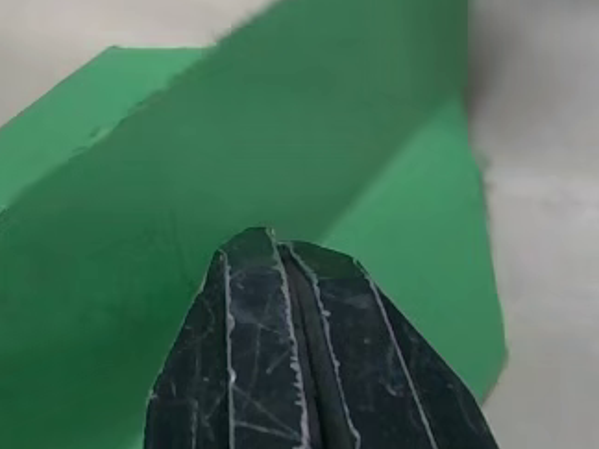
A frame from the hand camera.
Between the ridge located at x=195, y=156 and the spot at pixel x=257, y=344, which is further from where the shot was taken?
The ridge located at x=195, y=156, by depth.
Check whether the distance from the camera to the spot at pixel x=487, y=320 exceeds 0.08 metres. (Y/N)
Y
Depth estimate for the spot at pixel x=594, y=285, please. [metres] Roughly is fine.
It's 0.13 metres away.
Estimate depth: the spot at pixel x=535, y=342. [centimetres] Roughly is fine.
Estimated at 12 centimetres.
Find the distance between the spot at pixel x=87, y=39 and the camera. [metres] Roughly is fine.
Maybe 0.12 metres.
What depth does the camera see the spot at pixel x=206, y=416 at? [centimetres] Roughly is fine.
6 centimetres or so.
